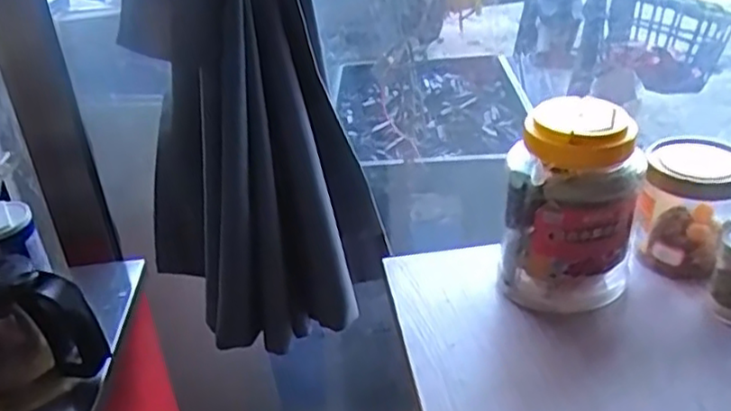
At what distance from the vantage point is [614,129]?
534mm

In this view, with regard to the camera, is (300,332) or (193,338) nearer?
(300,332)

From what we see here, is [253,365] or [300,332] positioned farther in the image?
[253,365]

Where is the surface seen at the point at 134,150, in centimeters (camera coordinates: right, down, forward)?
(-35.9, -8.5, 105.1)

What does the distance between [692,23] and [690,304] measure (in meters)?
1.29

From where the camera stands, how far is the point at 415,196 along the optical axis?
120.6 centimetres

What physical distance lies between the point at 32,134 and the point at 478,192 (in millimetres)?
728

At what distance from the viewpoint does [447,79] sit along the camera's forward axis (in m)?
1.59

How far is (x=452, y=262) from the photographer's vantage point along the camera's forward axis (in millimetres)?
664

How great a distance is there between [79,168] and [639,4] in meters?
1.45

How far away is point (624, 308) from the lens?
0.61m

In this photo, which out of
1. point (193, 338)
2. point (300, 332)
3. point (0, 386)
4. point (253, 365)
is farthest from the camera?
point (253, 365)

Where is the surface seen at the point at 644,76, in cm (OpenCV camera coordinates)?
(68.0, -31.6, 167.2)

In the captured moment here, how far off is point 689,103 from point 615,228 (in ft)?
7.75

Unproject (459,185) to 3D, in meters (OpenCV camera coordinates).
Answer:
(0.165, -0.036, 1.200)

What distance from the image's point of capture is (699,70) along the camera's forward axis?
1.74 m

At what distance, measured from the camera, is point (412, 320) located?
1.963ft

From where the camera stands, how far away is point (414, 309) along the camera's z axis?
611 mm

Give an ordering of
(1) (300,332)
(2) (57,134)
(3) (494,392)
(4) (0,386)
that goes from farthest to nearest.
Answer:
(2) (57,134)
(1) (300,332)
(4) (0,386)
(3) (494,392)

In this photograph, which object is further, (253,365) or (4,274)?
(253,365)

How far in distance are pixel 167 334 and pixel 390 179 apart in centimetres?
45.5

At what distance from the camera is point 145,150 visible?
1.04 m

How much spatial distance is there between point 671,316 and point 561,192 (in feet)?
0.54
